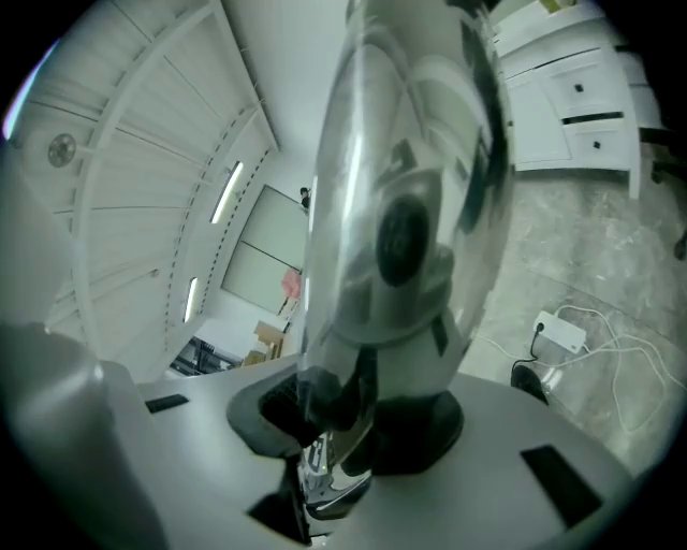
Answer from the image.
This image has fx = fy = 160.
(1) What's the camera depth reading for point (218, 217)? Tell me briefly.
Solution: The distance from the camera to point (218, 217) is 2.46 m.
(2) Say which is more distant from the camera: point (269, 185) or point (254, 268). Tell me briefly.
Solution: When point (269, 185) and point (254, 268) are compared by camera distance, the farther is point (254, 268).
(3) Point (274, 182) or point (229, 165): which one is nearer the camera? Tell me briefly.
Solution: In the comparison between point (274, 182) and point (229, 165), the closer to the camera is point (229, 165).
